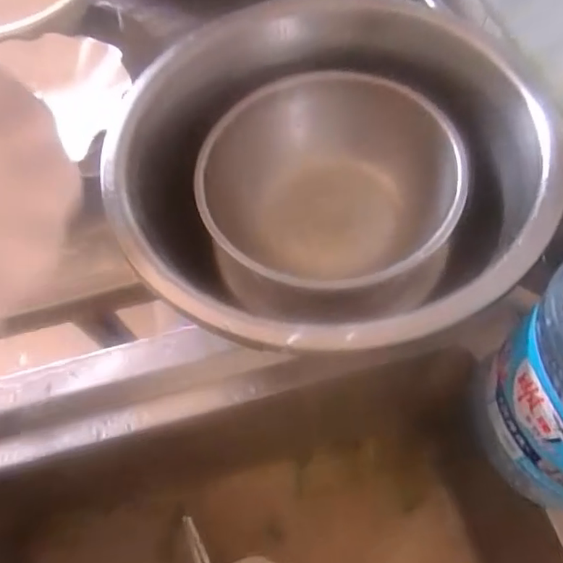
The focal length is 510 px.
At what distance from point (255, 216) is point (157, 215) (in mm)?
91

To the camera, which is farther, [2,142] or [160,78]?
[160,78]

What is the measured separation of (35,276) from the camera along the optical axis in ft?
1.200

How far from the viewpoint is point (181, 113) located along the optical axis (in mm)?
471

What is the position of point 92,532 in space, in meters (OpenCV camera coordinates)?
(-0.219, 0.291, 0.616)

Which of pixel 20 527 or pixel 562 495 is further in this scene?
pixel 20 527

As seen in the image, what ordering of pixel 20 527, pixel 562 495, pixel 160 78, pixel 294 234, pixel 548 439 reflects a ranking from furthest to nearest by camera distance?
1. pixel 20 527
2. pixel 294 234
3. pixel 160 78
4. pixel 562 495
5. pixel 548 439

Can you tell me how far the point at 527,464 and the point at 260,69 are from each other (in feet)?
1.344

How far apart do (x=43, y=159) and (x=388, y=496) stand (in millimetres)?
504

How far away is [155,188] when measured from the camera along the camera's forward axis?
1.456 ft

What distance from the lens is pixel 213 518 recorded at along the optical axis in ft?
2.016

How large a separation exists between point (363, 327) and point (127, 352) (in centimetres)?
24.0

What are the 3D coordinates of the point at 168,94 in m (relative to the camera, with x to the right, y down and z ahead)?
(-0.100, -0.166, 0.448)

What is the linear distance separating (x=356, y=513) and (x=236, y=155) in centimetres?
42.6

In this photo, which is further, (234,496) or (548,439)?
(234,496)

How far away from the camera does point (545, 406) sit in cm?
29.1

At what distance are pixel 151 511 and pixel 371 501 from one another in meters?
0.257

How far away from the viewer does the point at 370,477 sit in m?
0.612

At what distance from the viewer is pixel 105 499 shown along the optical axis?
621 millimetres

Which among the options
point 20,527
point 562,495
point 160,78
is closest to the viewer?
point 562,495

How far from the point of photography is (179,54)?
43.2 centimetres

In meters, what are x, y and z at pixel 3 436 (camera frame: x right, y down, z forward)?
(-0.231, 0.128, 0.437)

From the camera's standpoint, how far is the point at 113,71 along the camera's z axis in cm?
56.3
